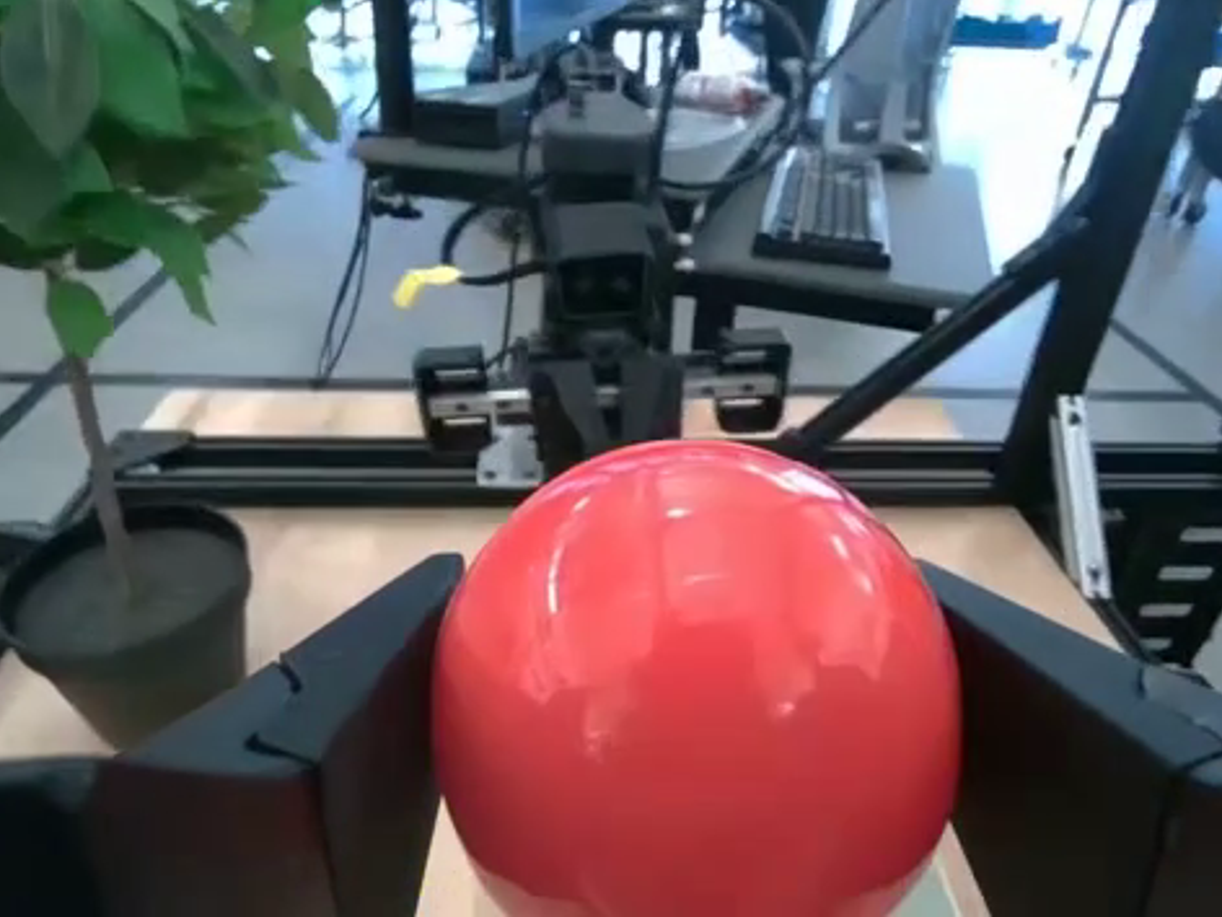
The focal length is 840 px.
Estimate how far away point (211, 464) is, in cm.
67.5
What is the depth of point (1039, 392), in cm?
64.3
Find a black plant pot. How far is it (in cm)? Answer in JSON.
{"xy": [141, 659], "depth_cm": 39.9}
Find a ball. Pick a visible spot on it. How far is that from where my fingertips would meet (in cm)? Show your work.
Where the fingertips would meet: pixel (695, 605), depth ≈ 11.0 cm
Ball: pixel (700, 700), depth ≈ 6.7 cm
Forward = object depth - fingertip depth = 6.7 - 11.0 = -4.3 cm
Right of the fingertips ≈ -0.3 cm
Down from the fingertips ≈ 0.0 cm
Total distance = √(forward² + right² + down²) = √((-4.3)² + (-0.3)² + 0.0²) = 4.3 cm
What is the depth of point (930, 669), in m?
0.077
